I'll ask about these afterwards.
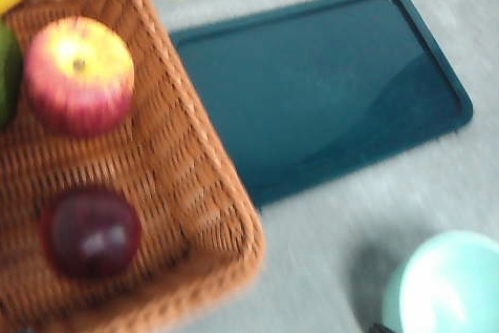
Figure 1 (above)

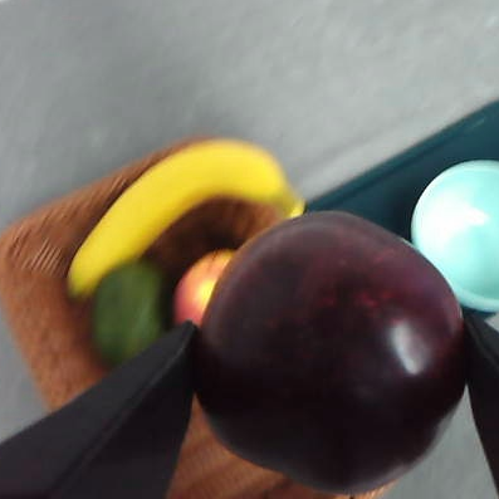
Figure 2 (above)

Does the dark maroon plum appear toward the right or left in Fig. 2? right
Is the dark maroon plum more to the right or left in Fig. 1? left
